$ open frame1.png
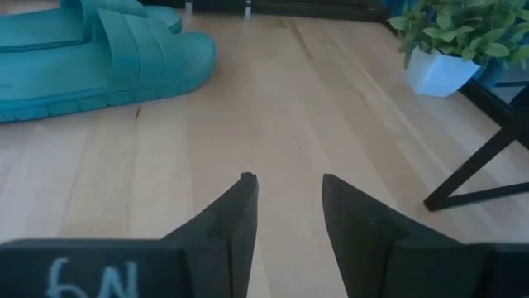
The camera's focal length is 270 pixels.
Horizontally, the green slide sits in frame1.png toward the left.
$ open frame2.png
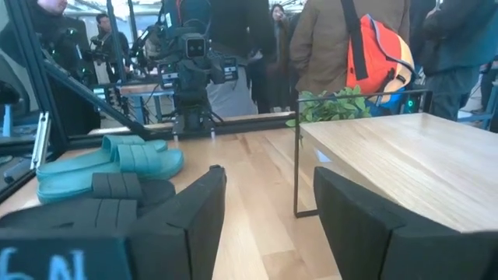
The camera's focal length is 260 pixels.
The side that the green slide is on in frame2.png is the left.
